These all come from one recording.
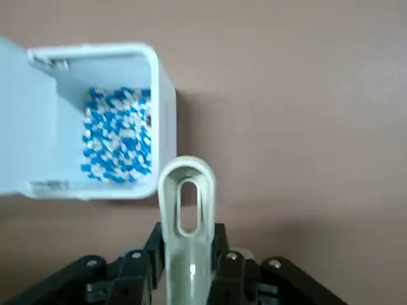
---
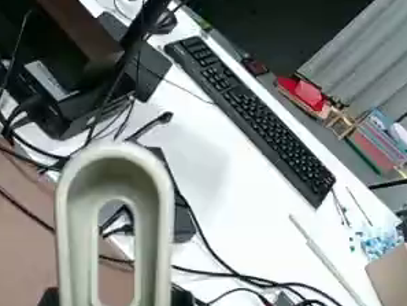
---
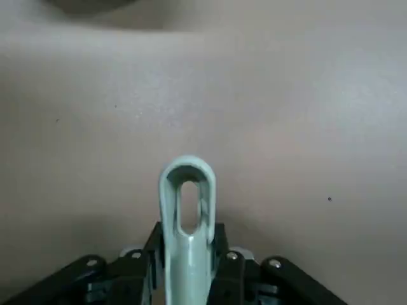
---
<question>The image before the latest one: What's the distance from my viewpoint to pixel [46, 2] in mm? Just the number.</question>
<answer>708</answer>
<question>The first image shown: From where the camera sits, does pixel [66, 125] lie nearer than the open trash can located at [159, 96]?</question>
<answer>No.</answer>
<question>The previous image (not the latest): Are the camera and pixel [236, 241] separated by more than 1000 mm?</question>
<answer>No.</answer>
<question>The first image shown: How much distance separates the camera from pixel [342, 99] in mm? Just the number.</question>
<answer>340</answer>
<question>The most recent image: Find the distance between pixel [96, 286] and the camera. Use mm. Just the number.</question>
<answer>97</answer>
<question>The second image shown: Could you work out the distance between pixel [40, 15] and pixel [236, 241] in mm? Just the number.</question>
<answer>446</answer>
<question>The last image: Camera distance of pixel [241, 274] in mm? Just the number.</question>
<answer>94</answer>
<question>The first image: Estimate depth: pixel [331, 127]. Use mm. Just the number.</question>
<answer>340</answer>
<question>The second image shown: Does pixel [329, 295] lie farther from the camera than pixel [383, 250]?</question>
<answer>No.</answer>
